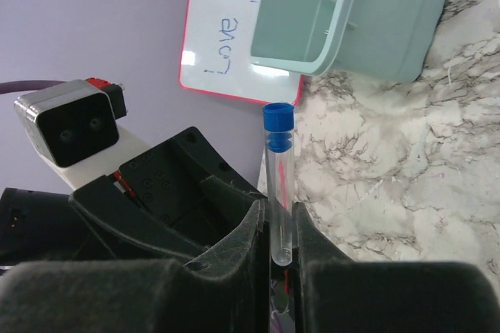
How wide is the blue cap near 278,111 where the fingers would close on it, in cm?

1.2 cm

Please identify which of the blue cap near 278,111 and the teal bin is nearest the camera.

The blue cap

